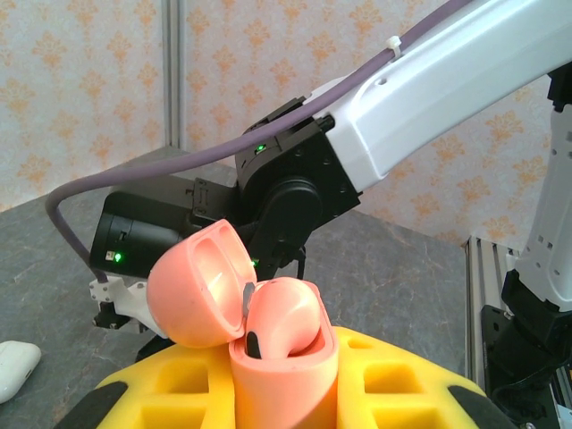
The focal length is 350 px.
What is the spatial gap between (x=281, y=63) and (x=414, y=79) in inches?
23.01

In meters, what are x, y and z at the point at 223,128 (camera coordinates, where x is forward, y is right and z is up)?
(0.842, -0.138, 0.209)

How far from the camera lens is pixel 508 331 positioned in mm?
419

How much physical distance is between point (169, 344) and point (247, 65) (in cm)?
64.1

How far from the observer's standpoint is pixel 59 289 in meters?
0.439

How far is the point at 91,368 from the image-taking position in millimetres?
359

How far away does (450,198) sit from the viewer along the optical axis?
69.4 cm

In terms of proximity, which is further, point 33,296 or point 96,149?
point 96,149

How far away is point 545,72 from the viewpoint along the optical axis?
198 millimetres

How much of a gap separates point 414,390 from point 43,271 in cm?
52.4

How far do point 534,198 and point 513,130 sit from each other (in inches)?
5.33

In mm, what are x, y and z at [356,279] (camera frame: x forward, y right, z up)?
(541, 115, -99)

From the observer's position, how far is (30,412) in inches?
12.49

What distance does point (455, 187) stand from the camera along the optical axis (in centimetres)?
68.1

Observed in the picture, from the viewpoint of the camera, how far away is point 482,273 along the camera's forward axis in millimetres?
602

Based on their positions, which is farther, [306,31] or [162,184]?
[306,31]

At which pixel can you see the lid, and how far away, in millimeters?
(192, 286), 58 millimeters

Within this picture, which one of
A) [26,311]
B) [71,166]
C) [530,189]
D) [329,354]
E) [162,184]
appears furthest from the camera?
[71,166]

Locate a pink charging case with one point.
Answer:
[288, 380]
